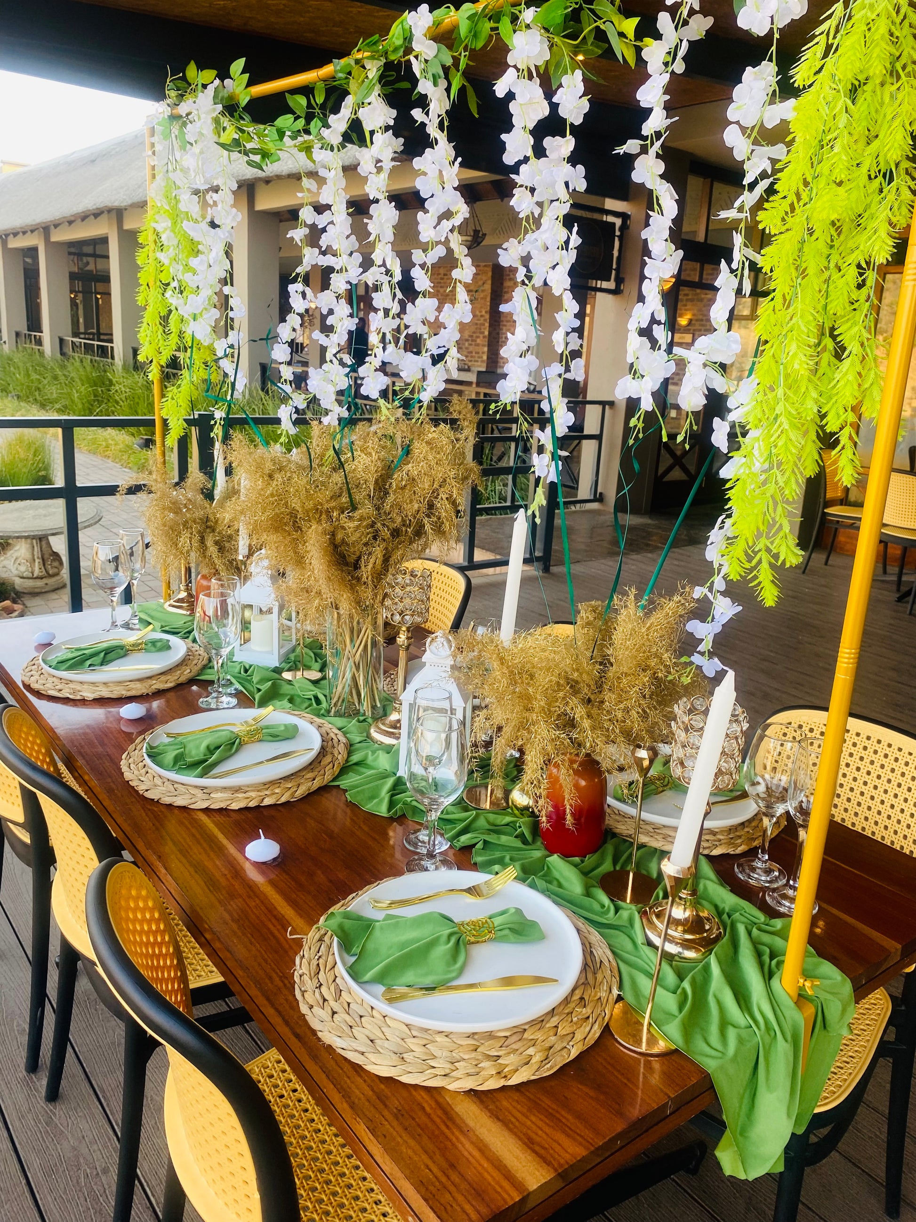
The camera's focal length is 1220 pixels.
The wine glass at column 800, row 818 or the point at column 675, row 1002: which one is nearer the camera?
The point at column 675, row 1002.

The point at column 447, row 486 or the woven seagrass placemat at column 453, row 1048: which one is nearer the camera?
The woven seagrass placemat at column 453, row 1048.

The point at column 447, row 469 or the point at column 584, row 693: which one is nearer the camera?
The point at column 584, row 693.

Tell me the distance from the camera to the white dinner plate at column 480, row 956. A rough figure will do. Spell it out.
One hundred thirty-three centimetres.

Could you tell me how far apart the woven seagrass placemat at column 453, row 1048 and the white dinner plate at column 480, row 956 really are? A rough figure will do. Spell it out.
Fourteen centimetres.

Can you measure the wine glass at column 800, row 818 to the point at column 675, row 1002? A rough figure will do. Spell it out.
Thirty-four centimetres.

